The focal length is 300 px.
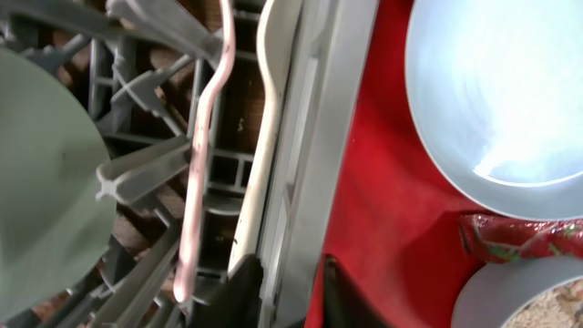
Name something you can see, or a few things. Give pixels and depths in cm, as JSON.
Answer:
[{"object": "cream utensil", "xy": [265, 137], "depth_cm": 13.9}, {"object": "pink utensil", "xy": [202, 137], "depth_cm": 13.5}]

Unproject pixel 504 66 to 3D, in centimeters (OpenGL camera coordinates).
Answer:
(12.1, 5.6, -16.7)

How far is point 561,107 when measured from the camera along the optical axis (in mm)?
174

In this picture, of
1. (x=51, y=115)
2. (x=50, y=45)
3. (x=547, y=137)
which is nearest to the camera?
(x=51, y=115)

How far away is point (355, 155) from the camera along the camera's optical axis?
0.178 metres

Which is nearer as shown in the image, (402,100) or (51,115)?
(51,115)

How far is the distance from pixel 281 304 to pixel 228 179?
0.099 m

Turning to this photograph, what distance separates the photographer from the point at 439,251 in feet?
0.635

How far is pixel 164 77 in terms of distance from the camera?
0.486ft

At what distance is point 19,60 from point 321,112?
0.366ft

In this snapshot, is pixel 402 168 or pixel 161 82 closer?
pixel 161 82

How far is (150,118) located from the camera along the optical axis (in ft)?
0.526

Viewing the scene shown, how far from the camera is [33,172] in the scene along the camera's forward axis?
95 millimetres

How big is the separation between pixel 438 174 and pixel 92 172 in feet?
0.600

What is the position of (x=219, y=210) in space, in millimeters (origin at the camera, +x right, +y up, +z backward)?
(-39, -25, -161)

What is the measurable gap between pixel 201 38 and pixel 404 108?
119 mm

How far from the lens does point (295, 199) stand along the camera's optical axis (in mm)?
80

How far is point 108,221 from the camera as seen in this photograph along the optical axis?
0.127 m
